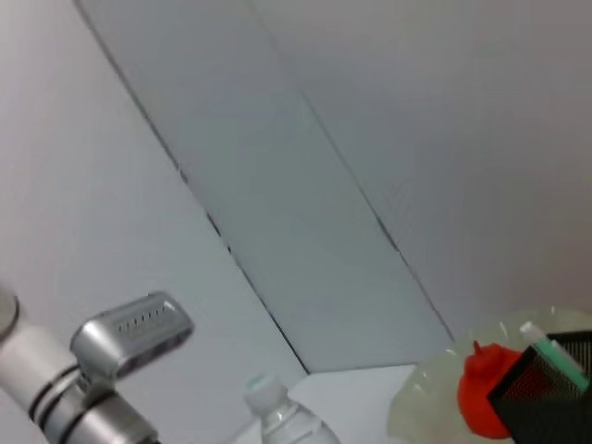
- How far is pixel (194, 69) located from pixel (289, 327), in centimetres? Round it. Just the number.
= 48
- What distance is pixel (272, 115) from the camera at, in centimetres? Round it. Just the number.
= 76
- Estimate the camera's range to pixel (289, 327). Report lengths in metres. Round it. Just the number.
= 1.02
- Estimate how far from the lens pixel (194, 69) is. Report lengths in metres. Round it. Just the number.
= 0.84
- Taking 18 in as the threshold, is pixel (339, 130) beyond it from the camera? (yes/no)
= yes
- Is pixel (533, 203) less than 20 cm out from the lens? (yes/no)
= no
